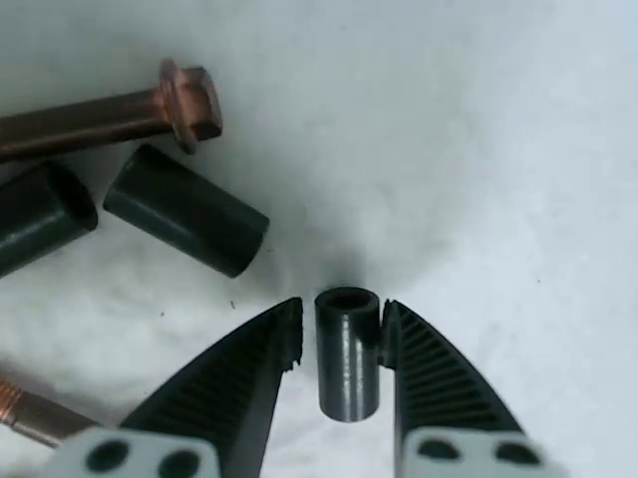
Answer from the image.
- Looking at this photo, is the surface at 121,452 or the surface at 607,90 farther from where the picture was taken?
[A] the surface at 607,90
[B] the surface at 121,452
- A
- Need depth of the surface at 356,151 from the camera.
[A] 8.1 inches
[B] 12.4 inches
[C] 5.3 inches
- C
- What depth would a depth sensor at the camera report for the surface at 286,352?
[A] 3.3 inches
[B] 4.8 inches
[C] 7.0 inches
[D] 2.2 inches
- B
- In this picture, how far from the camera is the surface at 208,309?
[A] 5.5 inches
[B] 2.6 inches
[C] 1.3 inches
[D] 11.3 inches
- A
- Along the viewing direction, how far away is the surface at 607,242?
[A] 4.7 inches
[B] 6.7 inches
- B
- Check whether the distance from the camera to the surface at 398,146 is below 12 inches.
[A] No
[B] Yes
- B
